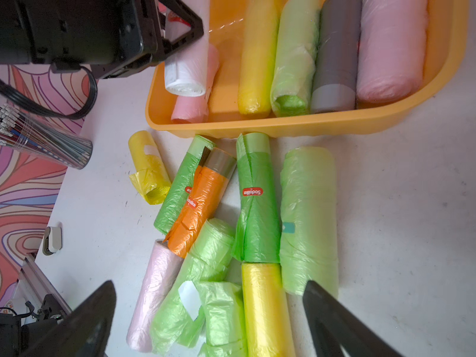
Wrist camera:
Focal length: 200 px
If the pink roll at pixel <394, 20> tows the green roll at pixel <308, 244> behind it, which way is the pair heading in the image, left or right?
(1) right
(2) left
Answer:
(1)
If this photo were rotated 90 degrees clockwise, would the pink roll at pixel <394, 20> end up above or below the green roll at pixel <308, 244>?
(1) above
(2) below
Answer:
(2)
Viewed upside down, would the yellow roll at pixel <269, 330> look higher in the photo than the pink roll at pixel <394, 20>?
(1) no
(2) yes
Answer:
(2)
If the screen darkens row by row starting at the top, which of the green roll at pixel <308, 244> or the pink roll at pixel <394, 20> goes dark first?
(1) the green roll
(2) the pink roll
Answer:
(2)
